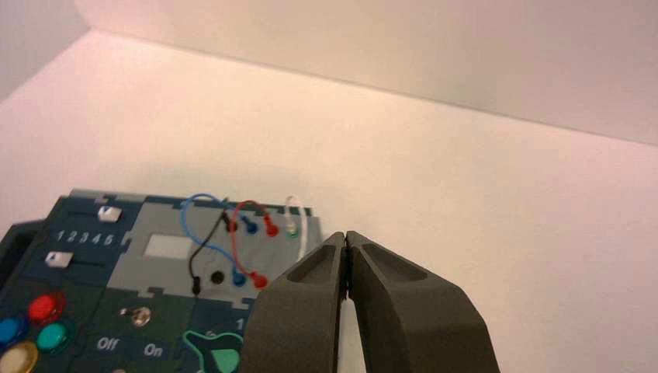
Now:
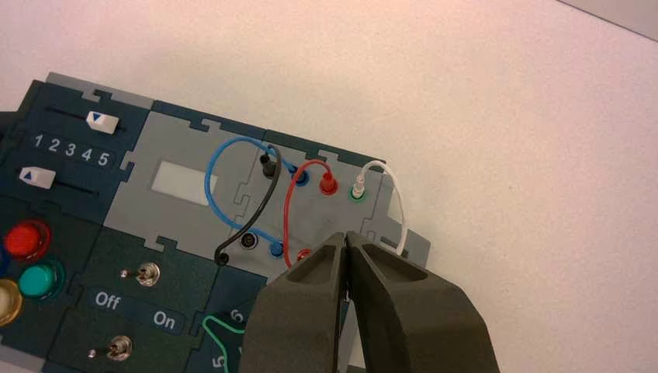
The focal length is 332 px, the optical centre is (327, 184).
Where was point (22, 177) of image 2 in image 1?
[48, 259]
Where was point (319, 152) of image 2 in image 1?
[264, 210]
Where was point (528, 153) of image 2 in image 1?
[427, 195]
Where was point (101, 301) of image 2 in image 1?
[102, 345]
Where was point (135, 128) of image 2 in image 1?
[132, 215]
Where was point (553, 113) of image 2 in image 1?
[439, 165]
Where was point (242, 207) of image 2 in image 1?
[211, 256]
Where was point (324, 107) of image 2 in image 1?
[274, 189]
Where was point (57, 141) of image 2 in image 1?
[74, 233]
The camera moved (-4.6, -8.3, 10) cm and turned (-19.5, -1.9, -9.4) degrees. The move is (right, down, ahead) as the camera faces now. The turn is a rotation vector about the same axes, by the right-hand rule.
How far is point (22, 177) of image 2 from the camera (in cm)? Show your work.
Same point in image 1: (48, 259)
Lens distortion: small
Without the rotation = (48, 259) rotated by (19.5, 1.9, 9.4) degrees = (66, 100)
Disparity in y = 100 - 177 = -77 px
Pixels from centre = 100 - 184 = -84 px
Depth = (focal length * move down - pixels from centre * move ahead) / disparity = (332 * (-8.3) - (-84) * 10) / (-77) = (-2755.6 - (-840)) / (-77) = -1915.6 / (-77) = 24.9 cm
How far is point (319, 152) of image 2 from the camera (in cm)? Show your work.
Same point in image 1: (264, 210)
Lens distortion: small
Without the rotation = (264, 210) rotated by (19.5, 1.9, 9.4) degrees = (279, 85)
Disparity in y = 85 - 152 = -67 px
Pixels from centre = 85 - 184 = -99 px
Depth = (focal length * move down - pixels from centre * move ahead) / disparity = (332 * (-8.3) - (-99) * 10) / (-67) = (-2755.6 - (-990)) / (-67) = -1765.6 / (-67) = 26.4 cm
